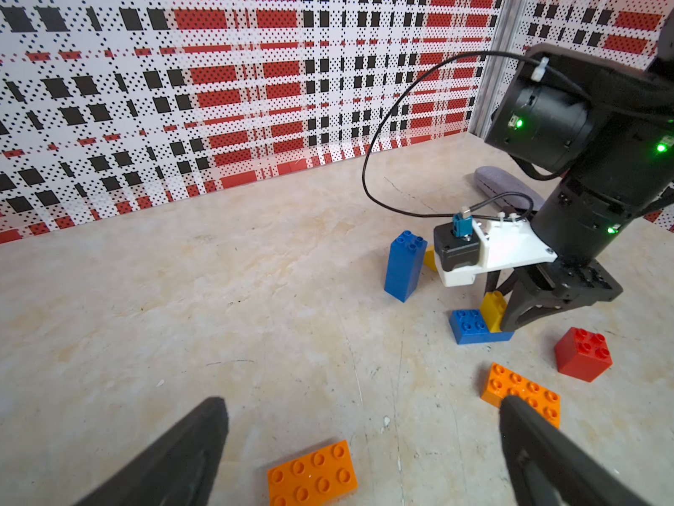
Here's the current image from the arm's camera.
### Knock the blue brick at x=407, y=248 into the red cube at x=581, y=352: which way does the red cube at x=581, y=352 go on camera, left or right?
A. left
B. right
B. right

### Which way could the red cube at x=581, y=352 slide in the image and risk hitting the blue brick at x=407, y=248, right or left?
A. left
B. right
A. left

